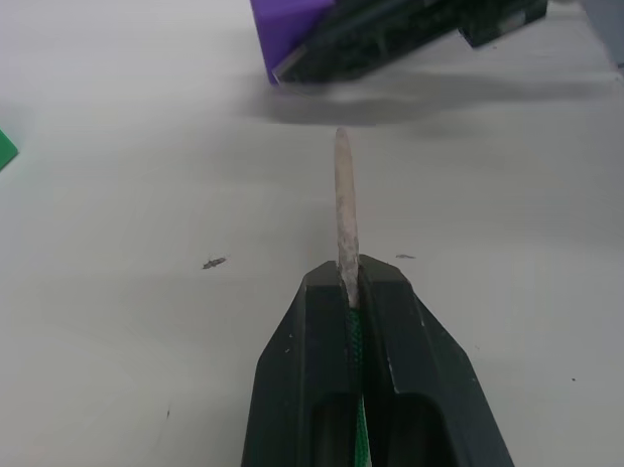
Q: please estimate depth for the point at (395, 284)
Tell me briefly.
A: 76 millimetres.
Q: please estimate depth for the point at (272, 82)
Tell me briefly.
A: 161 millimetres.
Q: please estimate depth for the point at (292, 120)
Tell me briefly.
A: 170 millimetres.
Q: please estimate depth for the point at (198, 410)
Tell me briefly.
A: 103 millimetres.
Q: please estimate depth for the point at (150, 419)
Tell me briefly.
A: 103 millimetres.
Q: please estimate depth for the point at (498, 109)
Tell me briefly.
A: 168 millimetres.
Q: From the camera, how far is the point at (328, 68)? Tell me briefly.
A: Maybe 150 millimetres.
